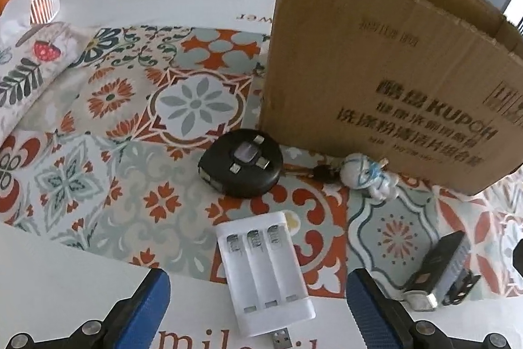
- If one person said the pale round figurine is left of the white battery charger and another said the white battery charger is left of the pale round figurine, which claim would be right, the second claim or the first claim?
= the second claim
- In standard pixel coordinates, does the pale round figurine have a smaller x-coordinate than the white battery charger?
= no
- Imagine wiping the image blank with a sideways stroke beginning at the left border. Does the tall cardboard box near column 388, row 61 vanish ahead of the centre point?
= no
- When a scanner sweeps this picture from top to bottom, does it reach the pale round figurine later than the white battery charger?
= no
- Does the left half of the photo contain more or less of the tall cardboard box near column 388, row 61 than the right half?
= less
